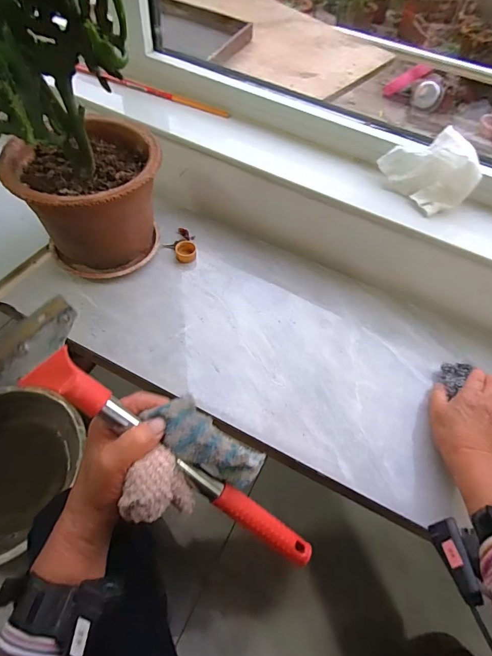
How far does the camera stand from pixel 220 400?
0.502 m

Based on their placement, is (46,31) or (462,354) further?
(462,354)

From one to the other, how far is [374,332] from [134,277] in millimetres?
391

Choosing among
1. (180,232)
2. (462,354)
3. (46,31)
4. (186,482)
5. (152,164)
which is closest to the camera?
(186,482)

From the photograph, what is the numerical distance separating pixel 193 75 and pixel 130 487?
0.661 metres

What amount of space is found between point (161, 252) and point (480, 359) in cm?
52.8

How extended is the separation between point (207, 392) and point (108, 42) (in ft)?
1.247

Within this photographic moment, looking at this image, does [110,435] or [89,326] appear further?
[89,326]

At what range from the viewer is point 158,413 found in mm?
337

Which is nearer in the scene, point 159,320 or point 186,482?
point 186,482

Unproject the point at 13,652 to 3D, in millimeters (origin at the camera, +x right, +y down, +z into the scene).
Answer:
(-179, 250, 297)

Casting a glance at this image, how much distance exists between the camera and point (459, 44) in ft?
6.931

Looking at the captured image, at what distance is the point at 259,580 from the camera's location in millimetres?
794

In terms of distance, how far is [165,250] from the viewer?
64.0cm

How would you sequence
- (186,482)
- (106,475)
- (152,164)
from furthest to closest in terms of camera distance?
(152,164), (186,482), (106,475)

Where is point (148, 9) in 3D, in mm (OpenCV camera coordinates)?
(-162, -529, 626)

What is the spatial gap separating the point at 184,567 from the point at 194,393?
50.4 cm

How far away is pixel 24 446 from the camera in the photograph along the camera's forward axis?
976 millimetres

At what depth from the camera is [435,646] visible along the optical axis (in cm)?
69.4

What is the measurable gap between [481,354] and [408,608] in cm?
57.8

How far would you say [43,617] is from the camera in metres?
0.304

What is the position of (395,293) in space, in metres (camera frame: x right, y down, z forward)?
(0.248, -0.057, 0.622)

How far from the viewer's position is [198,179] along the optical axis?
2.192 ft
